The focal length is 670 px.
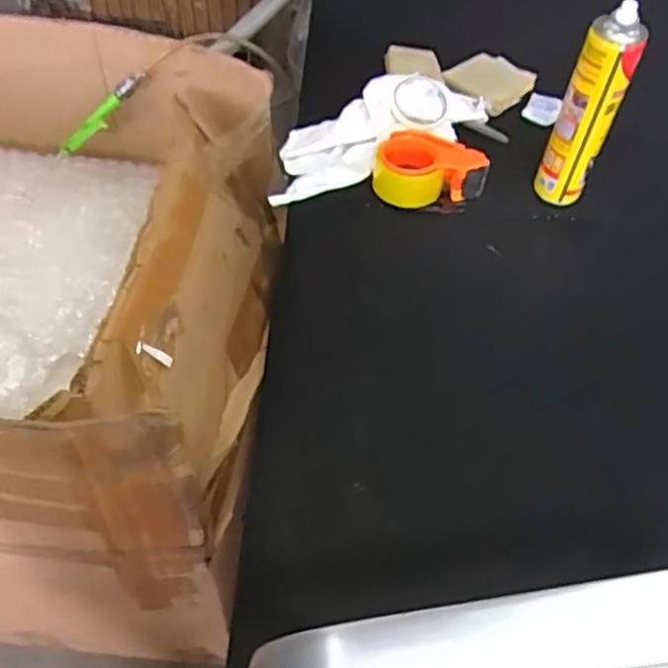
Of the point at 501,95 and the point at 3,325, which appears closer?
the point at 3,325

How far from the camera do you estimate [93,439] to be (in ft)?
1.963

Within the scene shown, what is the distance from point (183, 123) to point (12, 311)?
1.254 ft

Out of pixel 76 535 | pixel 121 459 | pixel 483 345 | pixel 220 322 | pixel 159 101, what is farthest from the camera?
pixel 159 101

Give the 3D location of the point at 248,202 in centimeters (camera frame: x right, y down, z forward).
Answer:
(-13.9, -21.4, 108.2)

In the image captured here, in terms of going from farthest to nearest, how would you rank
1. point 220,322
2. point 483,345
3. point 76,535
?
point 220,322, point 483,345, point 76,535

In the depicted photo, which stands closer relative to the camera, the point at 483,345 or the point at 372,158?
the point at 483,345

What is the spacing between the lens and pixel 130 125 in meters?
1.070

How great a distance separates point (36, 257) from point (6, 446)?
40.4cm

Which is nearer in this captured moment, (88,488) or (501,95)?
(88,488)

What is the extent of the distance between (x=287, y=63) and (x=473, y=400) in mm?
1749

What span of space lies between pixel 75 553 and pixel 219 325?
0.325m

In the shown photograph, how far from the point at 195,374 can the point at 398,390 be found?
9.94 inches

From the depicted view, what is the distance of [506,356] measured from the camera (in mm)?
796

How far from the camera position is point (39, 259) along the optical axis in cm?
92.7

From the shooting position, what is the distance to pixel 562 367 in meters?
0.783

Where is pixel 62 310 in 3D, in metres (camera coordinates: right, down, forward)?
(-0.368, -0.032, 0.906)

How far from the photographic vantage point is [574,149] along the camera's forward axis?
2.864ft

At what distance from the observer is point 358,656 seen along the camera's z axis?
0.770ft

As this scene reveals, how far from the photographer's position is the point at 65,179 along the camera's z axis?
103.6 cm

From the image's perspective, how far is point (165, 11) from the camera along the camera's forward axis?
237.4 centimetres

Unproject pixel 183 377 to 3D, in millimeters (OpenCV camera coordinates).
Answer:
(-180, 53, 799)

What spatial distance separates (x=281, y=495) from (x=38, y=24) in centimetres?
75.2
